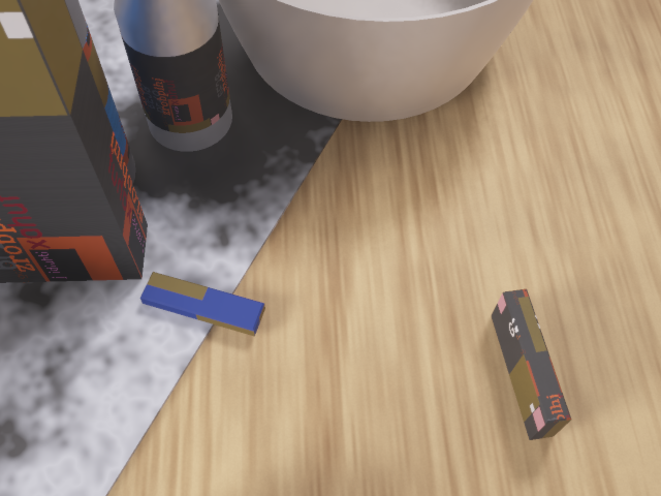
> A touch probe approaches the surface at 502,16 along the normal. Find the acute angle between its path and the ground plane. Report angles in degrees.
9
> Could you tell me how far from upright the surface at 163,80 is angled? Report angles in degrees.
0
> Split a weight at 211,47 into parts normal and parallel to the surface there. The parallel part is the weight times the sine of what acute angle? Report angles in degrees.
90
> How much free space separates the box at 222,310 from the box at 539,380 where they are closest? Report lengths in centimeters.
10.3
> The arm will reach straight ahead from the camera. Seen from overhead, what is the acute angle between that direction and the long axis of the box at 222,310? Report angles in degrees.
76
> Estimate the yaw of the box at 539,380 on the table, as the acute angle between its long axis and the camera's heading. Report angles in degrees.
12
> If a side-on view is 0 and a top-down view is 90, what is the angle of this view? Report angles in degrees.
59
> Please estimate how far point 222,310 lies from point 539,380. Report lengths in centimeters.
13.7
